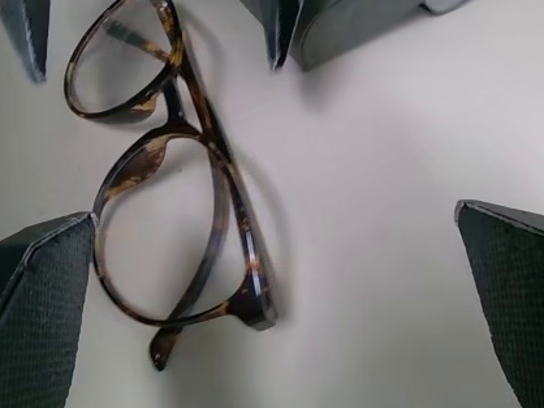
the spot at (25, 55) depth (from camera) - 130 mm
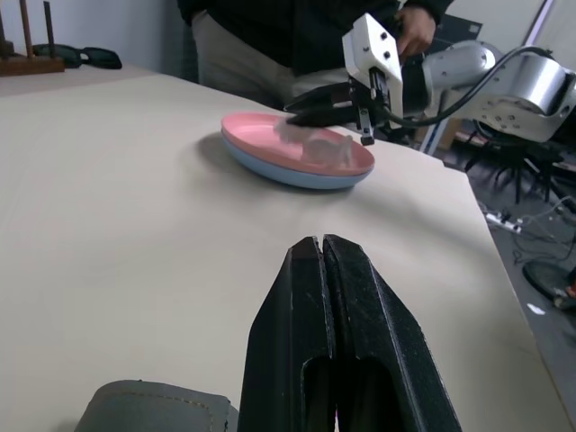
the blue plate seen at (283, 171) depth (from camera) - 361 mm
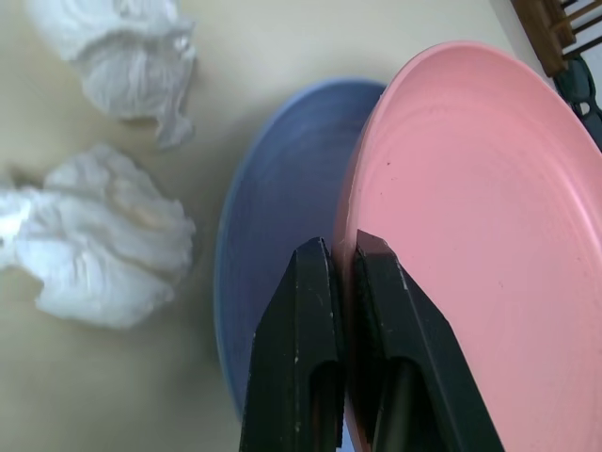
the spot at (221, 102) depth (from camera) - 160 mm
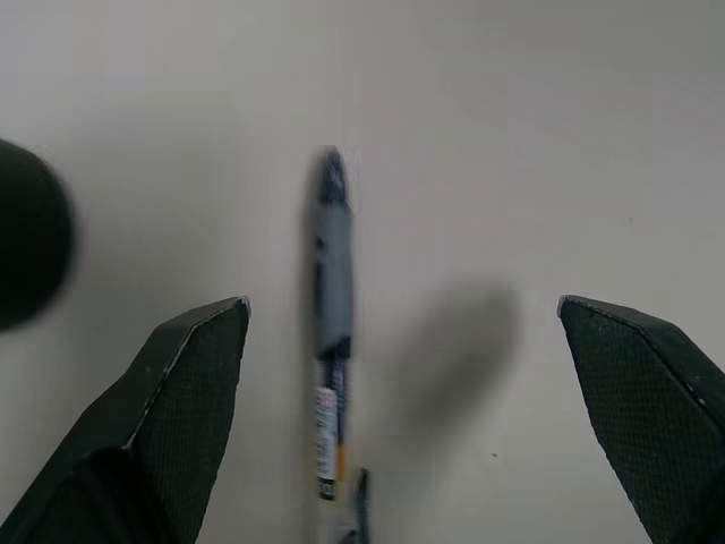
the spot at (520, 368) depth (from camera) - 114 mm
